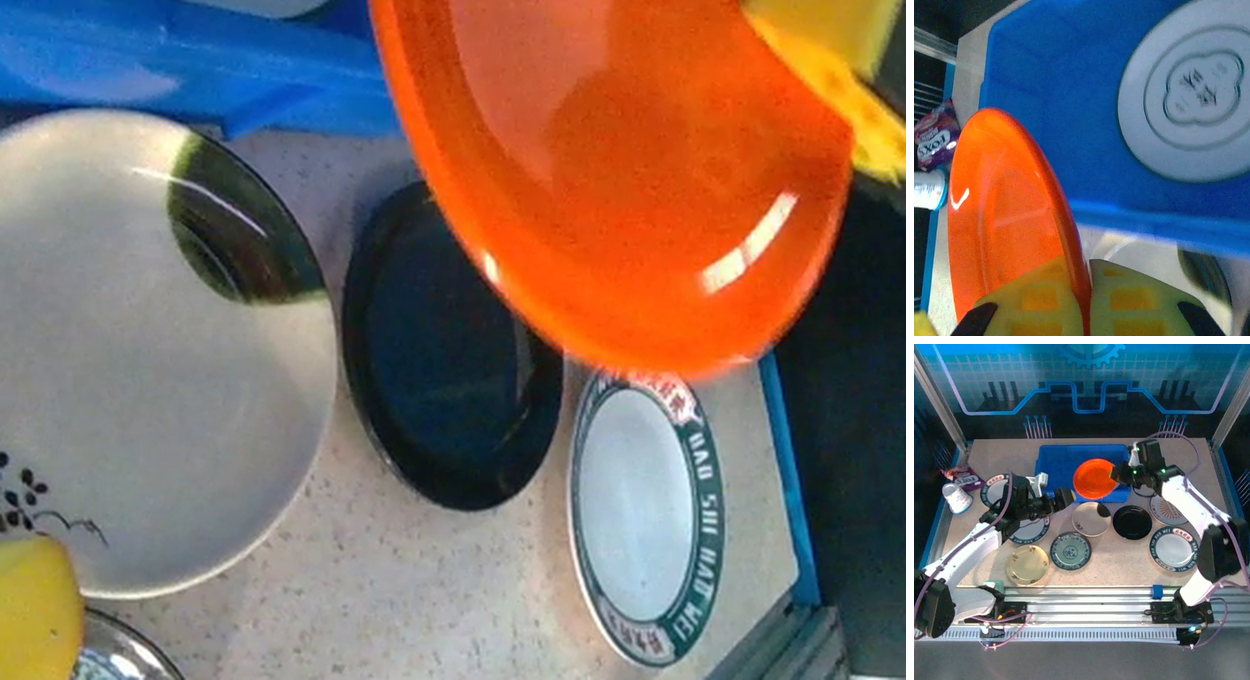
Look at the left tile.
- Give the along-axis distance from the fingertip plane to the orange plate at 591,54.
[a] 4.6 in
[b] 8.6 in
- [a] 4.6 in
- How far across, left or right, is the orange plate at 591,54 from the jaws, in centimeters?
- 1.8 cm right
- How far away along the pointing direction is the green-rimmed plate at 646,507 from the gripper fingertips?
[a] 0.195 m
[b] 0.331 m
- [b] 0.331 m
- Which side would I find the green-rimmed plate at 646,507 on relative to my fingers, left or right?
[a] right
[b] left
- [a] right
